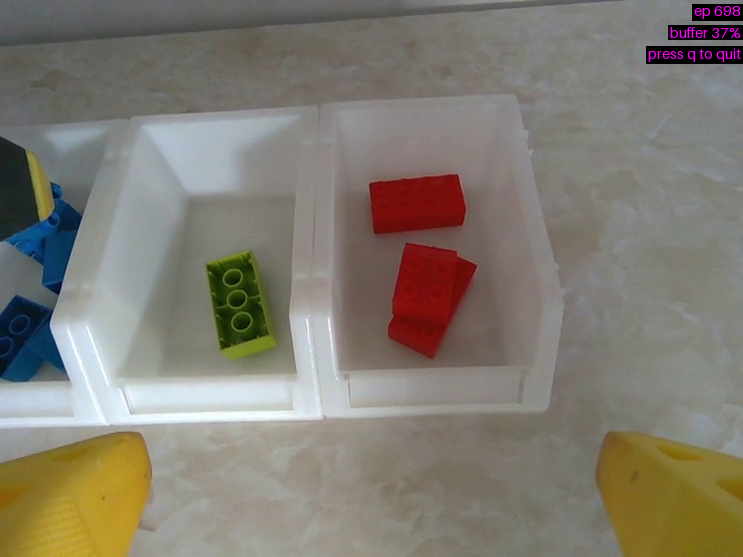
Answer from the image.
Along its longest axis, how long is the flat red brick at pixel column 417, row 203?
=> 6.4cm
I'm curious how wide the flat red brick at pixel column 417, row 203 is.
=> 3.5cm
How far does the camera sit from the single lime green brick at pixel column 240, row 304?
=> 29.5cm
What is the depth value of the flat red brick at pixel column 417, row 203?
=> 31.2cm
